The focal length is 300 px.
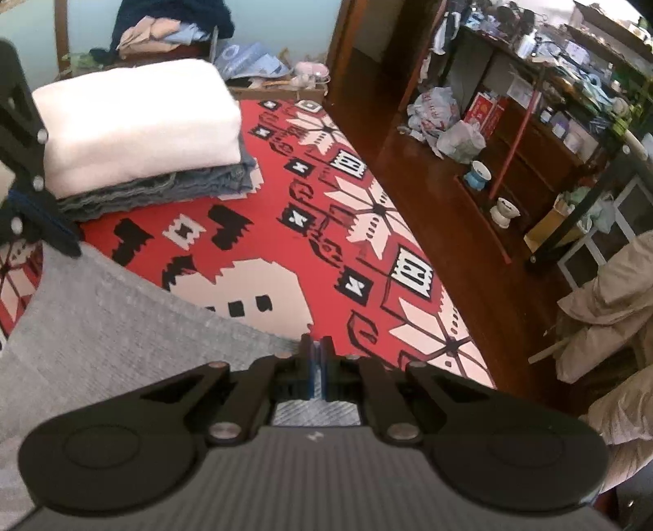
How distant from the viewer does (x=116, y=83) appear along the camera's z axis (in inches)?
6.01

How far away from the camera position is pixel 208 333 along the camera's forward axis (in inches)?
5.72

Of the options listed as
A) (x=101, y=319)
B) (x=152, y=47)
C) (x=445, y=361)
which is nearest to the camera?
(x=101, y=319)

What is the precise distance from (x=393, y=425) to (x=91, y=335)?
0.506ft

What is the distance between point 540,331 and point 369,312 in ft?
3.608

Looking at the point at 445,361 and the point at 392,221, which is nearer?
the point at 445,361

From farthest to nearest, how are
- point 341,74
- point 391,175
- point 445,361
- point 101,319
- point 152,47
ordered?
1. point 341,74
2. point 391,175
3. point 152,47
4. point 445,361
5. point 101,319

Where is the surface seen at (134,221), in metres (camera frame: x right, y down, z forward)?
(-0.126, -0.033, 0.182)

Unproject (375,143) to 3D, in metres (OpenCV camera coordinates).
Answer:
(0.293, -0.611, 1.359)

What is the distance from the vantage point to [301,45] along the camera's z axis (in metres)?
1.200

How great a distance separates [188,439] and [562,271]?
1.638 m

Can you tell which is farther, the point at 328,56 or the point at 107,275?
the point at 328,56

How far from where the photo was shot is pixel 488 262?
3.403ft

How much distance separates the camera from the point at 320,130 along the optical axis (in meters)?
0.295

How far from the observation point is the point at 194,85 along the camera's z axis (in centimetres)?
16.5

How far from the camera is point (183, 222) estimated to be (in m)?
0.191

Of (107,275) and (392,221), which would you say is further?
(392,221)

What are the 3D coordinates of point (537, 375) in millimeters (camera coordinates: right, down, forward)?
(762, 362, 781)

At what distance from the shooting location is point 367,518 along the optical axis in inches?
1.28

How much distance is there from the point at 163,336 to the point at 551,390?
1156 mm

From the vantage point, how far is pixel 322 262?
19.8 cm

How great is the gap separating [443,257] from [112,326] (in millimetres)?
1040

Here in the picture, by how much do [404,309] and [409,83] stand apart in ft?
5.888
